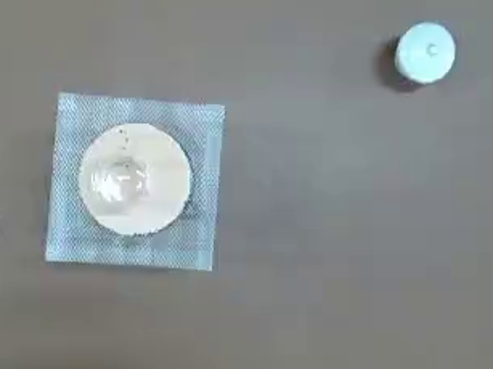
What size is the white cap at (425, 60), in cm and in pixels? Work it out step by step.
Physical size ≈ 5.2 cm
Opposite edges: (425, 23), (425, 84)
Apparent size = 84 - 23 = 61 px
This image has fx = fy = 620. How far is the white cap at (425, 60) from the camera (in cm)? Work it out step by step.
Depth = focal length × physical size / apparent size = 620 × 5.2 / 61 = 52.9 cm
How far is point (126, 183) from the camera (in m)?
0.450
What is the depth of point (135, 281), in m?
0.599
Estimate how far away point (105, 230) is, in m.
0.467
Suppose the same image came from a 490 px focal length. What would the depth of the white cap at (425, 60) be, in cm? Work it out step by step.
Depth = focal length × physical size / apparent size = 490 × 5.2 / 61 = 41.8 cm
